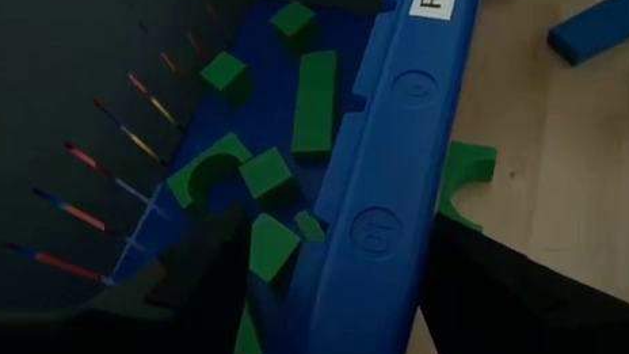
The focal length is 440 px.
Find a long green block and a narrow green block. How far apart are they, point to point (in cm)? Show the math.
Long green block: at (317, 77), depth ≈ 32.2 cm
Narrow green block: at (227, 76), depth ≈ 33.4 cm
Gap in the image plane ≈ 6.8 cm
Depth gap = 33.4 - 32.2 = 1.2 cm
Total distance = sqrt(gap in the image plane^2 + depth gap^2) = sqrt(6.8^2 + 1.2^2) = 6.9 cm
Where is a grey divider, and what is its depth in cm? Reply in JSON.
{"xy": [39, 44], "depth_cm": 22.3}
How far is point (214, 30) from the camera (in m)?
0.362
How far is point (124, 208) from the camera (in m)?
0.299
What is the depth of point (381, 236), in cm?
7.9
